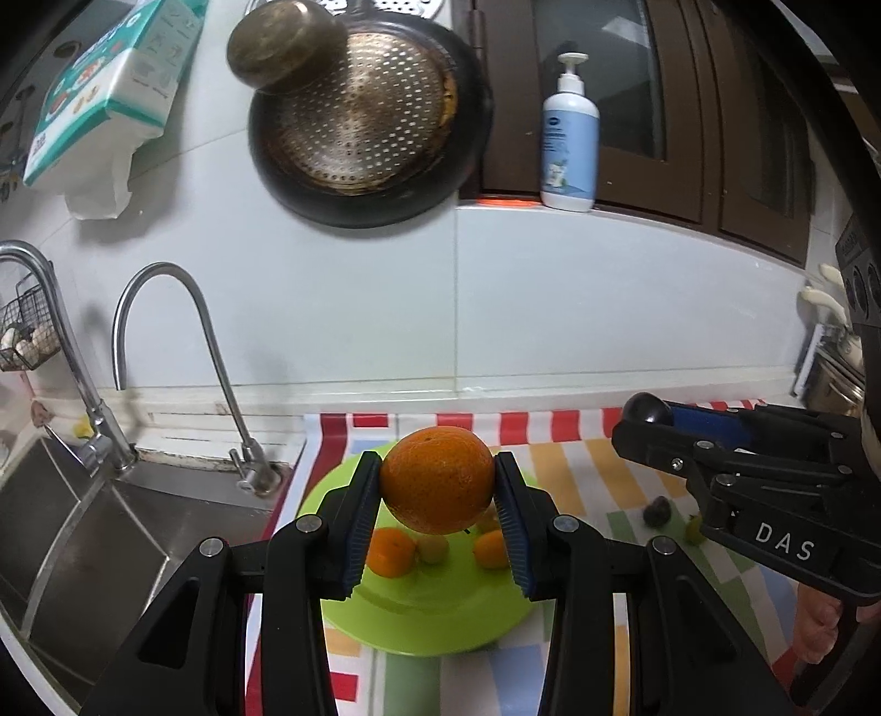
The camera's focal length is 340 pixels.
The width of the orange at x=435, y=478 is 0.04 metres.
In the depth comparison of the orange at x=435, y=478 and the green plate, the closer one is the orange.
